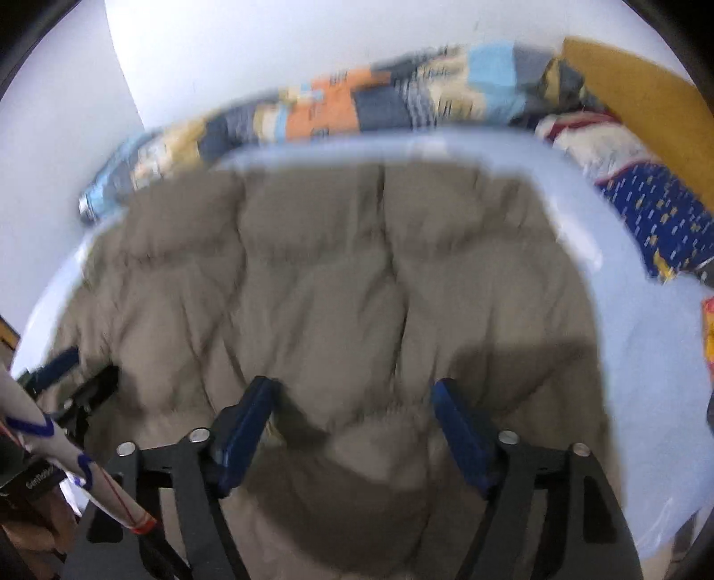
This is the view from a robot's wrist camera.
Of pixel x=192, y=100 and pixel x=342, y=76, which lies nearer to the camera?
pixel x=342, y=76
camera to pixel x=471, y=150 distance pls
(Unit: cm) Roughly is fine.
43
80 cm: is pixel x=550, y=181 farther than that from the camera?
Nope
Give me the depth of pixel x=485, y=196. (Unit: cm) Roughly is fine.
16
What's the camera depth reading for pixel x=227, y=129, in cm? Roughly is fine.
55
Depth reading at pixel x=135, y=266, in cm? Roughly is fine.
15
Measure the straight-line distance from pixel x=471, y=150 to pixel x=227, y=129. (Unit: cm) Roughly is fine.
59
